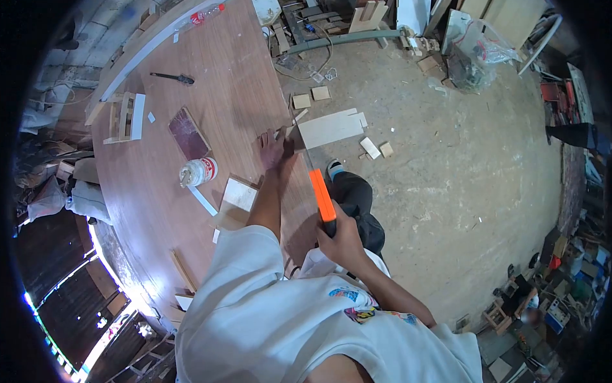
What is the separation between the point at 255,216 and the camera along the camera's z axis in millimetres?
363

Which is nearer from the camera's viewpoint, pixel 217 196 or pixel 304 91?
pixel 217 196

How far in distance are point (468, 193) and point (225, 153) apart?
1.85m

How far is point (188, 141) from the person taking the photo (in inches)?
23.69

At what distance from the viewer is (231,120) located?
595 millimetres

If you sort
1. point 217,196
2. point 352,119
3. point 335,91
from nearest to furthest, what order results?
point 352,119
point 217,196
point 335,91

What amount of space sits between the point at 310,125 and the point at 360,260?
38.8 centimetres

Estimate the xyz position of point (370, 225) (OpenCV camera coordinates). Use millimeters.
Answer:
(174, 92, 517)

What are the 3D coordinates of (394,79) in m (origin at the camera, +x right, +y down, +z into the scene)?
(0.618, -0.808, 1.157)

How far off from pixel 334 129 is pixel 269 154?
7.86 inches

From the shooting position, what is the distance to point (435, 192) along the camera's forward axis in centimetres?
135.0

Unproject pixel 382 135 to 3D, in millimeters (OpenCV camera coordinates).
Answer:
(529, -393, 1272)

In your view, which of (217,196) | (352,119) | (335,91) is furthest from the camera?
(335,91)

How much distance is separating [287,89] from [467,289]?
113.30 inches

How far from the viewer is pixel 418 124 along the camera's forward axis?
4.027ft

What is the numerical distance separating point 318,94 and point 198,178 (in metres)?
1.02

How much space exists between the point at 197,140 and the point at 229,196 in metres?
0.23

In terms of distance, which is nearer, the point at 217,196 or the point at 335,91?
the point at 217,196

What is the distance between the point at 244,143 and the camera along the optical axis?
1.997ft

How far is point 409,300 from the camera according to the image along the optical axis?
31.2 cm

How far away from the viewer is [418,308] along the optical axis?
309 millimetres

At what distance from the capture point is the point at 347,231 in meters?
0.32
